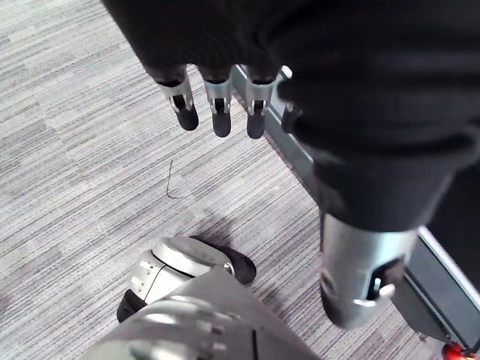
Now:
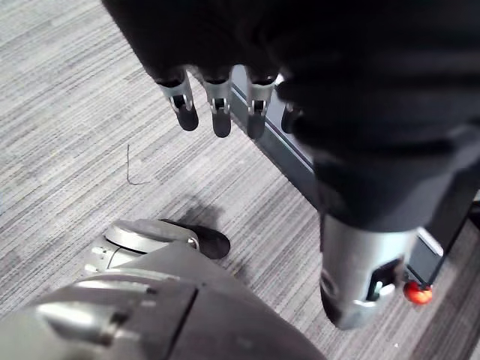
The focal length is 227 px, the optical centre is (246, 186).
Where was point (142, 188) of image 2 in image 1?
[178, 202]
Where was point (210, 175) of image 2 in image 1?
[243, 198]
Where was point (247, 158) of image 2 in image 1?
[282, 185]
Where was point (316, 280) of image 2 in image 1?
hidden
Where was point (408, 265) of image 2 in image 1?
[452, 326]
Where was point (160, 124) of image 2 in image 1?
[203, 144]
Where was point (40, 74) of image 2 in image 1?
[104, 90]
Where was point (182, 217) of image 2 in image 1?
[212, 236]
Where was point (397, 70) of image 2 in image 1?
on the gripper
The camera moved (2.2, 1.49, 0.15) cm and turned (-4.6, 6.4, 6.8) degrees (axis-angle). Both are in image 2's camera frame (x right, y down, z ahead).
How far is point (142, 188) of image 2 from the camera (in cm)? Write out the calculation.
Same point in image 1: (178, 202)
Lens distortion: small
Without the rotation = (178, 202) rotated by (4.6, -6.4, -6.8) degrees = (151, 194)
Disparity in x = 151 - 142 = 9 px, too small to triangulate
Estimated depth ≈ 55.0 cm
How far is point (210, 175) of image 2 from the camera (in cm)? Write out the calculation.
Same point in image 1: (243, 198)
Lens distortion: small
Without the rotation = (243, 198) rotated by (4.6, -6.4, -6.8) degrees = (218, 182)
Disparity in x = 218 - 210 = 8 px, too small to triangulate
Estimated depth ≈ 58.7 cm
